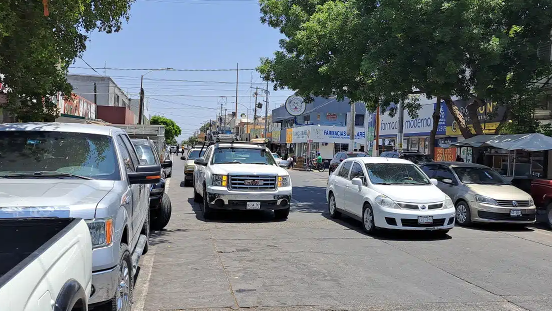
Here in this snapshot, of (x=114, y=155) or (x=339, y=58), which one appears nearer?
(x=114, y=155)

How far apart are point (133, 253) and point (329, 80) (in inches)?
584

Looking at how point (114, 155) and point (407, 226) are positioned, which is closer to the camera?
point (114, 155)

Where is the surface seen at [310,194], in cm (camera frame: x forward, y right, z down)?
(2071, 136, 151)

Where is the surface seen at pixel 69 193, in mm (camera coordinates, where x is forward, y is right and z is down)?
(4623, -1755, 322)

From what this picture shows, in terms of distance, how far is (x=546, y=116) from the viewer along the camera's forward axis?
67.3 ft

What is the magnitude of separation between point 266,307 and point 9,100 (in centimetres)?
767

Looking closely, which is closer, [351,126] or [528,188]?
[528,188]

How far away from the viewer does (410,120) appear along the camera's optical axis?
35.0 meters

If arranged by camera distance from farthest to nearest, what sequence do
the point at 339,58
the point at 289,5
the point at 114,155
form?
the point at 289,5, the point at 339,58, the point at 114,155

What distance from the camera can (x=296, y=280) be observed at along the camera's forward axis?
7144 mm

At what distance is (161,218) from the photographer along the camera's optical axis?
36.3 feet

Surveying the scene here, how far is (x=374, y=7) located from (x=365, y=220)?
353 inches

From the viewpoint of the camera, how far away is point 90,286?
3699 mm

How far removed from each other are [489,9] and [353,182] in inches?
265

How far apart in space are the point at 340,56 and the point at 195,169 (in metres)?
5.95

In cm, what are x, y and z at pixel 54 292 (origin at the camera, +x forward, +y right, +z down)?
(262, -107, 66)

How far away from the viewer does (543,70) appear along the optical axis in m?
16.4

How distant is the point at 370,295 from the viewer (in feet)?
21.3

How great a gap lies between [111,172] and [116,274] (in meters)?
1.52

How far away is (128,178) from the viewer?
578 centimetres

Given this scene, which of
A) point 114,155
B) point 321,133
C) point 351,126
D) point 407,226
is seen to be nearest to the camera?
point 114,155

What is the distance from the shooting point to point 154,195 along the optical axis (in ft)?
35.2
